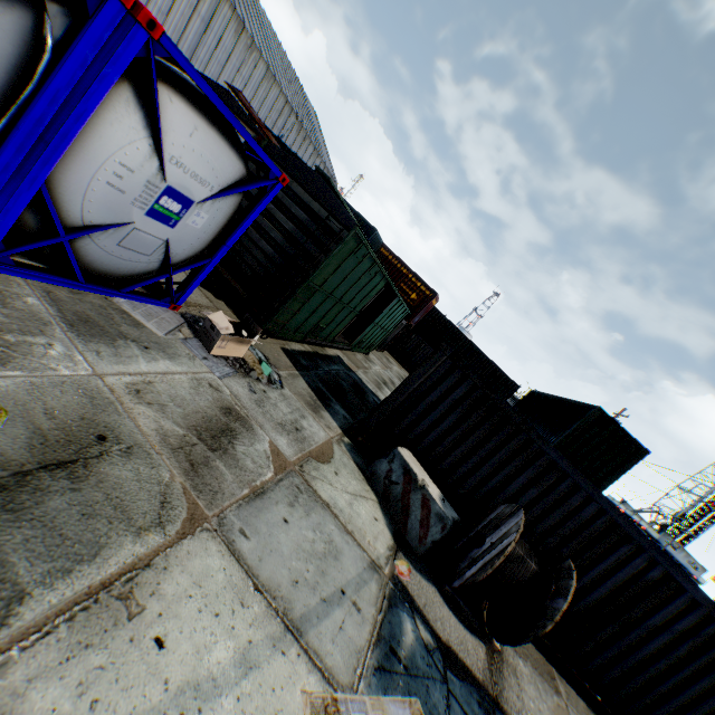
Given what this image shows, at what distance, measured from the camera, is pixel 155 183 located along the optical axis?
437cm

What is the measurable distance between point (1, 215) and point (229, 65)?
3796cm

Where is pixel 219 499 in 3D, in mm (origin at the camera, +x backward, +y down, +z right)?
(-3754, 1496, -1449)

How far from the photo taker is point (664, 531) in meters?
52.0

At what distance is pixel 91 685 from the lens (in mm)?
1995

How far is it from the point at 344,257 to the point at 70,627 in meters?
7.93

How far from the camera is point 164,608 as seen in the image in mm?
2574

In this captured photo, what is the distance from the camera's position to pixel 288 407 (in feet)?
22.6

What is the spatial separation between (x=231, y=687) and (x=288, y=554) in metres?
1.41

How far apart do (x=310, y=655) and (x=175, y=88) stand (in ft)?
19.3

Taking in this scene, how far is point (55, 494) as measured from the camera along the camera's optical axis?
2.61m

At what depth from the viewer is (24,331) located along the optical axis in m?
3.52

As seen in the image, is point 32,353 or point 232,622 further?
point 32,353

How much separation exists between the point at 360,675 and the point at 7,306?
5013 millimetres

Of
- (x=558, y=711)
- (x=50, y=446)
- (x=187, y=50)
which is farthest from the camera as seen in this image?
(x=187, y=50)

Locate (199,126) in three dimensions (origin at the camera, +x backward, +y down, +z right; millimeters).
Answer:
(-4398, -2838, -1945)

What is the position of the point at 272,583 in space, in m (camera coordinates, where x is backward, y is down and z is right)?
(-3.44, 2.18, -0.82)

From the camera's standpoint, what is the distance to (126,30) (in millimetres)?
3176

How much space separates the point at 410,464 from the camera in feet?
22.5

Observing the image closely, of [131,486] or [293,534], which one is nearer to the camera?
[131,486]

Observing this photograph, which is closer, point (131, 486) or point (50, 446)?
point (50, 446)

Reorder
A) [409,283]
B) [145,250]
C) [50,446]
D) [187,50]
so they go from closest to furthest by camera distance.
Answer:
[50,446]
[145,250]
[409,283]
[187,50]

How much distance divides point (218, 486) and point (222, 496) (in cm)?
13
